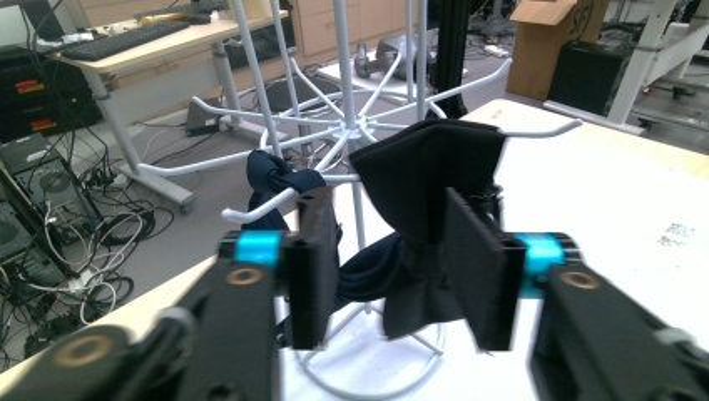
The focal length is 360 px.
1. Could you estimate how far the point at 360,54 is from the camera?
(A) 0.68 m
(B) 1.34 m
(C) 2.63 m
(C)
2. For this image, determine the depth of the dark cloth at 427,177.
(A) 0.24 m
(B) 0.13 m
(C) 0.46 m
(B)
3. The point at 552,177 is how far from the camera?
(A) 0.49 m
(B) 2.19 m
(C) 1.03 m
(A)
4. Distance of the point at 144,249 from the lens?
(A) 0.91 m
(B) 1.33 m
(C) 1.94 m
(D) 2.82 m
(B)
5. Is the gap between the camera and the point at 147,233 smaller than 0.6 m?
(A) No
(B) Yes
(A)
